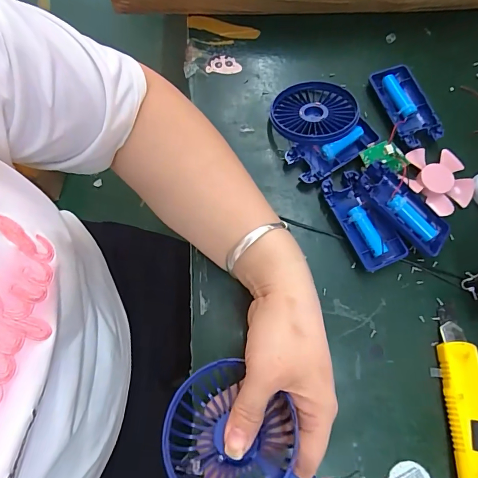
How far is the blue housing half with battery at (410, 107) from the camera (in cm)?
39.1
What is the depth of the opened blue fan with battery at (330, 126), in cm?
37.2
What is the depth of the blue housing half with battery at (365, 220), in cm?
34.5
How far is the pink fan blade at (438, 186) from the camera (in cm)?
36.1
